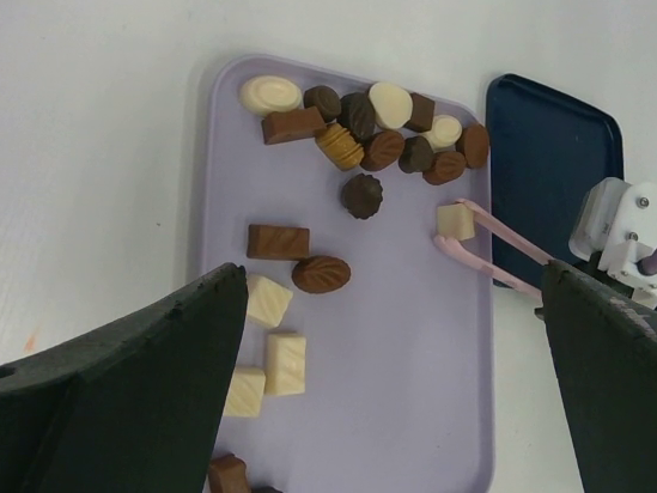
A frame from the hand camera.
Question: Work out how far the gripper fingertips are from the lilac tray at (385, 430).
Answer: 23.9cm

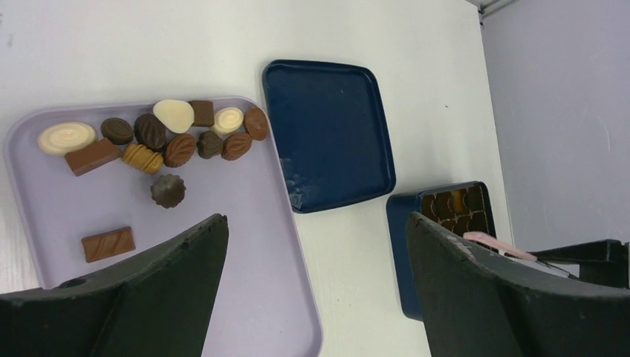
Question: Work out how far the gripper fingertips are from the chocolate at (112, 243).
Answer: 20.2cm

